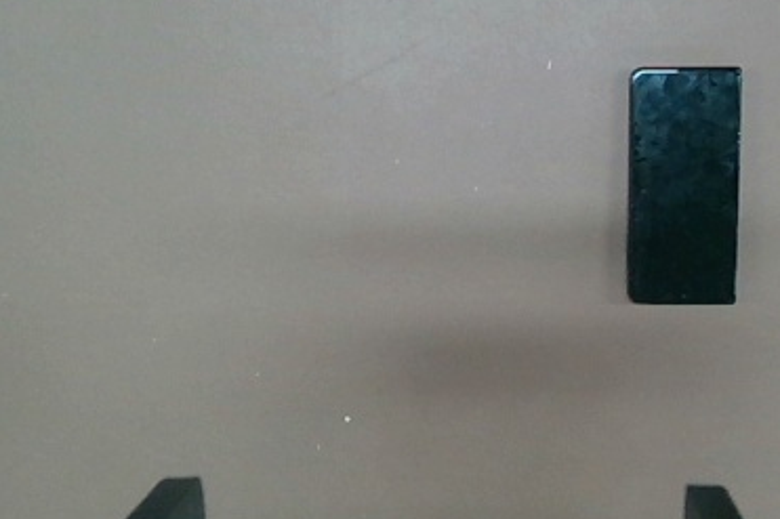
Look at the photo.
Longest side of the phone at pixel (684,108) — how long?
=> 6 inches end to end.
